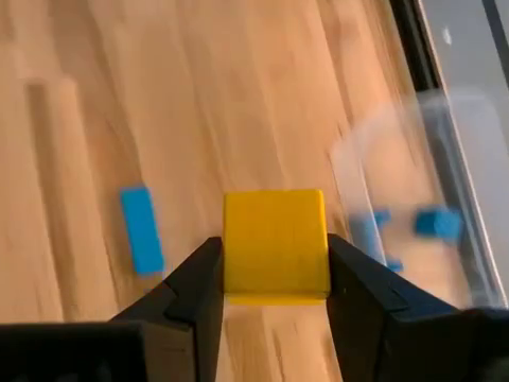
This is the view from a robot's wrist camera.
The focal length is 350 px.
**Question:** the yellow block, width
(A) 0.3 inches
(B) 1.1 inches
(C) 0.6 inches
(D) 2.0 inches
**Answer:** B

